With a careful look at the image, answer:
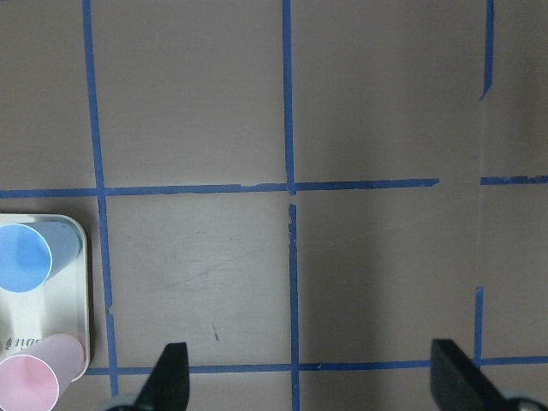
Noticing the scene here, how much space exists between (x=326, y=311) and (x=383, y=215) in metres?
0.14

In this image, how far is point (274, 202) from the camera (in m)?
0.50

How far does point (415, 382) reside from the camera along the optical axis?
1.736ft

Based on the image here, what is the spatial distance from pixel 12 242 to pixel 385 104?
470 mm

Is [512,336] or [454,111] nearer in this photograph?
[454,111]

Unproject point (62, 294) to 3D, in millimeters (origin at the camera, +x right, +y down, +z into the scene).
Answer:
(-278, 113, 513)

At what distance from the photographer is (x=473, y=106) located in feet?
1.60

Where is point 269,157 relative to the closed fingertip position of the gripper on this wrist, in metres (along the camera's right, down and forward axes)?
(-0.021, -0.119, 0.335)

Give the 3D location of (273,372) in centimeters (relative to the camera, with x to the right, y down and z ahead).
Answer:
(-0.4, 22.0, 52.7)

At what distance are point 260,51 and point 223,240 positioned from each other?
23.7 cm

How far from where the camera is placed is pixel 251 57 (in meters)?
0.48

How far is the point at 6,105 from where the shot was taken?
1.603ft

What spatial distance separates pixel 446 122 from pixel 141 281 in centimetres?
43.4

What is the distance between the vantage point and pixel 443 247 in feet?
1.67

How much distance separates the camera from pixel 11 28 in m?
0.48

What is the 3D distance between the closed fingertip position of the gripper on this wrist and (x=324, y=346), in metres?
0.39

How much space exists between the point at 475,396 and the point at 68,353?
1.637ft

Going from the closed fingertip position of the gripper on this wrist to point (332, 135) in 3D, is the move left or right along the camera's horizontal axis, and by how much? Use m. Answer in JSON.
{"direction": "right", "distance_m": 0.057}

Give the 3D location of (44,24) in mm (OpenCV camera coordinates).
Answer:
(-280, -221, 477)

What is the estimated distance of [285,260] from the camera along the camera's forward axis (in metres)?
0.51

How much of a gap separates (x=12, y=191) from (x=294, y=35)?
40.3 cm

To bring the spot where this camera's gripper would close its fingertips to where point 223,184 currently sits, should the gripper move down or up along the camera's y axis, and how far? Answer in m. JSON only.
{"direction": "up", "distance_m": 0.086}

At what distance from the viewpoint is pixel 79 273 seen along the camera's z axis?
1.673 feet

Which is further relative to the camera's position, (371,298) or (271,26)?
(371,298)

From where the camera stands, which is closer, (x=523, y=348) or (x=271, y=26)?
(x=271, y=26)
